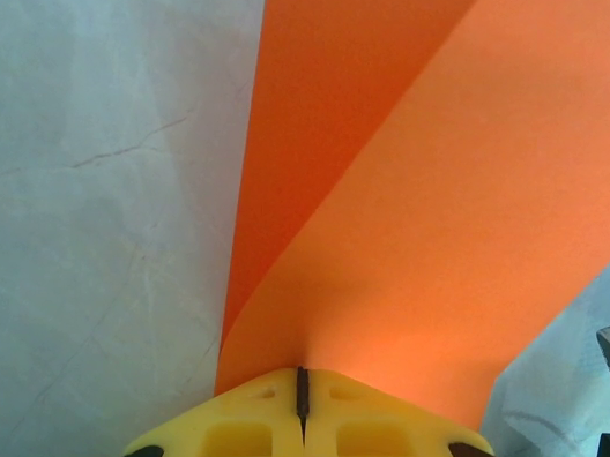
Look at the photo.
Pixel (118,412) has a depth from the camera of 7.2 centimeters.
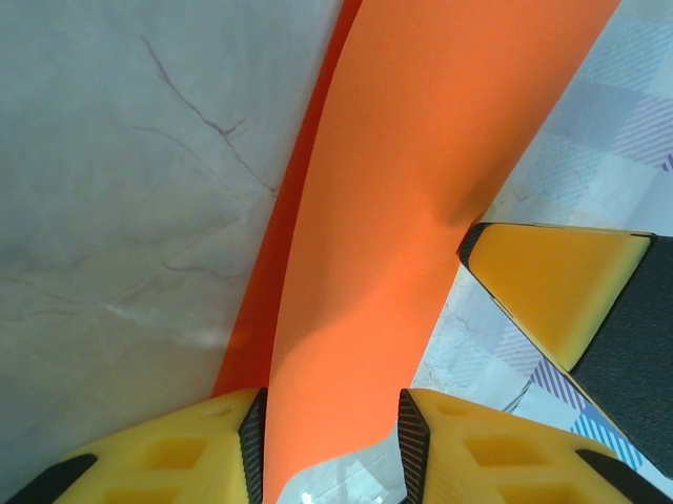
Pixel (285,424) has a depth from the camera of 11.5 centimeters.
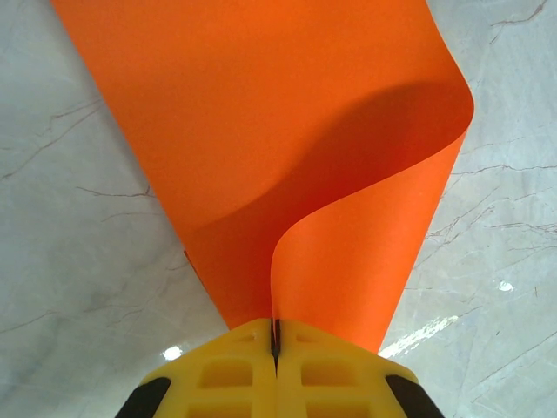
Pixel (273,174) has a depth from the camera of 9.5 centimeters.
